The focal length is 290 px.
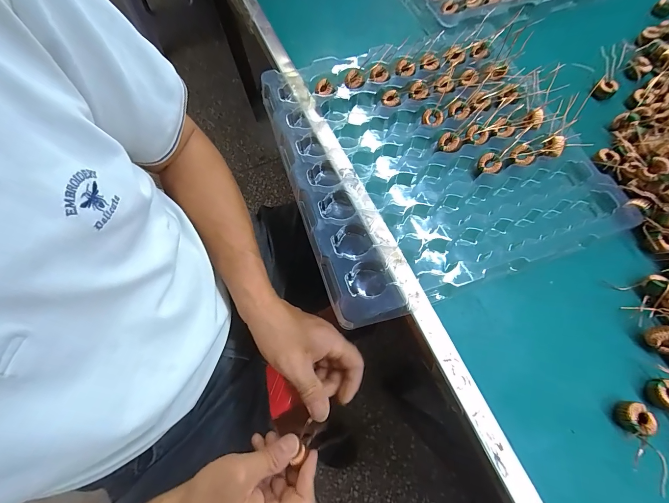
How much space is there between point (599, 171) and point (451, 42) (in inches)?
8.61

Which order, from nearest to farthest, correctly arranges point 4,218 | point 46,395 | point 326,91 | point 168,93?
point 4,218 → point 46,395 → point 168,93 → point 326,91

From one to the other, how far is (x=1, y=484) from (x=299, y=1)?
602 mm

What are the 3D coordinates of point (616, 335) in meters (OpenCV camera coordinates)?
(0.240, 0.071, 0.250)

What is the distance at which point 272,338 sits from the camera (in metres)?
0.290

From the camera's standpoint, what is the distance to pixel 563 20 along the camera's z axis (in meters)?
0.407

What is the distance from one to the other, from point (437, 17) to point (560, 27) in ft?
0.631

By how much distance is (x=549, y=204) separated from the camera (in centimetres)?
28.1

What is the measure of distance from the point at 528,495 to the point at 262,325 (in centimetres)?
24.7

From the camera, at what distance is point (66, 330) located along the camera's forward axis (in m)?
0.191

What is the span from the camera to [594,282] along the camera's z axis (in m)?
0.265

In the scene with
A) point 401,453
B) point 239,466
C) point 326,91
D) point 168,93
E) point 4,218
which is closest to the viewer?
point 4,218

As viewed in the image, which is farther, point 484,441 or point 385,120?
point 385,120

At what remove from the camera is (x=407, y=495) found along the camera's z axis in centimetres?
78.5

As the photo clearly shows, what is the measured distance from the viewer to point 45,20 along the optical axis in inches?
6.72

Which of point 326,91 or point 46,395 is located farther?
point 326,91

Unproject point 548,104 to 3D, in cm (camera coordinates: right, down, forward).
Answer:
(22.2, -15.2, 30.6)

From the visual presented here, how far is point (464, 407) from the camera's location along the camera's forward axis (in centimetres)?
22.6

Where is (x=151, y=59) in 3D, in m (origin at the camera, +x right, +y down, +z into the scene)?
(-0.163, -0.170, 0.261)

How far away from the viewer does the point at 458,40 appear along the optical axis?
0.356 metres

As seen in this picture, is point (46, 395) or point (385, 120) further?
point (385, 120)

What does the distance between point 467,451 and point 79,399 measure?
0.908m

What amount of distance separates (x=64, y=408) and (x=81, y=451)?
0.041m
